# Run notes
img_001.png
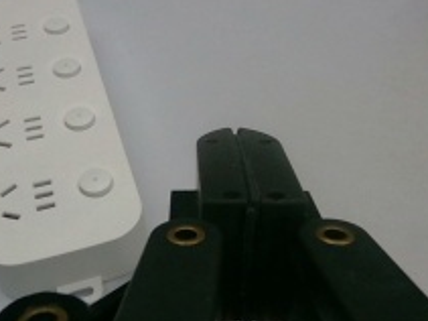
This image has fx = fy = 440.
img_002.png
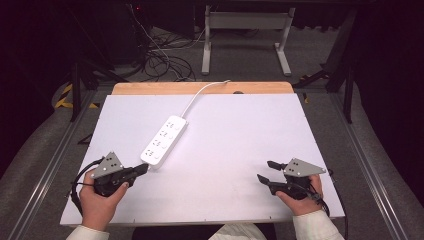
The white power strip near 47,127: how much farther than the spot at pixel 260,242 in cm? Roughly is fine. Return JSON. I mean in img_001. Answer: {"result_cm": 13}
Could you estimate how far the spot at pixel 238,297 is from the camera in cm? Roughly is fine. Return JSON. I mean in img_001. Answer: {"result_cm": 9}
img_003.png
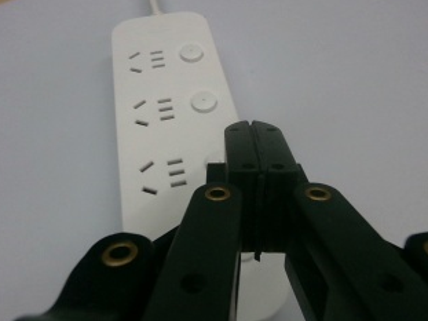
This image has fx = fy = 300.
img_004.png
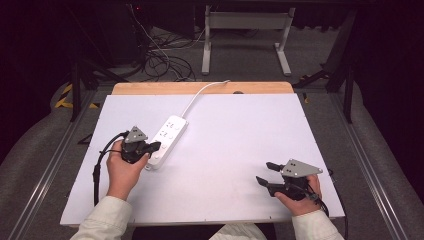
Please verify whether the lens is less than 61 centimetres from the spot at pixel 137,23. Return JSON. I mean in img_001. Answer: {"result": true}
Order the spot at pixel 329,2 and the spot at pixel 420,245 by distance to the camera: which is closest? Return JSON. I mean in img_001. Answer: {"result": "spot at pixel 420,245"}
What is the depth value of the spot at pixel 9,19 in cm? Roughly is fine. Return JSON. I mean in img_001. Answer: {"result_cm": 27}
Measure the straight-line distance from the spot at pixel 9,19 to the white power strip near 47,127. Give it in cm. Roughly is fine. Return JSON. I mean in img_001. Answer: {"result_cm": 10}
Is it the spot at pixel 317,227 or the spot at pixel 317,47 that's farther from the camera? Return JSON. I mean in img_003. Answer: {"result": "spot at pixel 317,47"}
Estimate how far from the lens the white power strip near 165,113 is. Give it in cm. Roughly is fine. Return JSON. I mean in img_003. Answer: {"result_cm": 17}
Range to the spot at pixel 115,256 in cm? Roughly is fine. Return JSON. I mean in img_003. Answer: {"result_cm": 6}
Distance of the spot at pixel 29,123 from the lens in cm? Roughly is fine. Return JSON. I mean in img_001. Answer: {"result_cm": 21}
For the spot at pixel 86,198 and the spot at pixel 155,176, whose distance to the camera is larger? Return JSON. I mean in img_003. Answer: {"result": "spot at pixel 86,198"}
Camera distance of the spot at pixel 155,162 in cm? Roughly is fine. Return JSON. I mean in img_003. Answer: {"result_cm": 15}
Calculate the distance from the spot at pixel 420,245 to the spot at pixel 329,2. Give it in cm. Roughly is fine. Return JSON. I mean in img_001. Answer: {"result_cm": 23}
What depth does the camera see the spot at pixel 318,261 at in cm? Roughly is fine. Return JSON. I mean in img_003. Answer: {"result_cm": 6}
